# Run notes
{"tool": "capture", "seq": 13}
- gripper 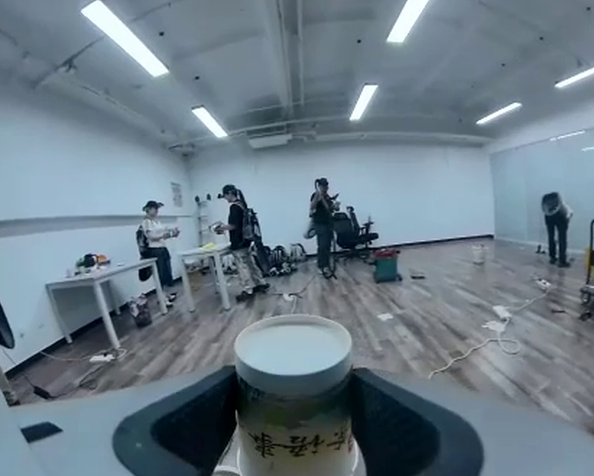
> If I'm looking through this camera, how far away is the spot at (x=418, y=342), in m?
1.37
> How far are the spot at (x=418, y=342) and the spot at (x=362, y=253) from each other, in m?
3.61
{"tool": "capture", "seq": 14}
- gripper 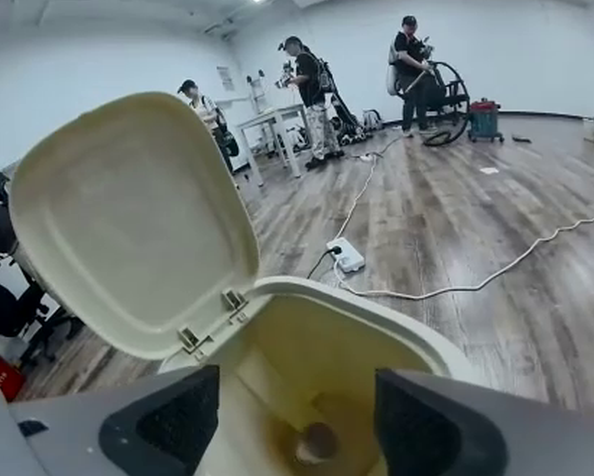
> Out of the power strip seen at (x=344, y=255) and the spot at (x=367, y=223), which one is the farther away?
spot at (x=367, y=223)
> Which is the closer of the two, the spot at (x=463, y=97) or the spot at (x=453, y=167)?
spot at (x=453, y=167)
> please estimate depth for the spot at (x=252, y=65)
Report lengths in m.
4.34
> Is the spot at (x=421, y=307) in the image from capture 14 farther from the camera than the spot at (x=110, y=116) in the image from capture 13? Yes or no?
no
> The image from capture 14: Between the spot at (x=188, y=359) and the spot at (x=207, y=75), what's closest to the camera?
spot at (x=188, y=359)
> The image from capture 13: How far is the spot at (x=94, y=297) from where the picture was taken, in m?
2.26
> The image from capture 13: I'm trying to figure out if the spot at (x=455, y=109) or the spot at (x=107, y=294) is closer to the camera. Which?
spot at (x=107, y=294)
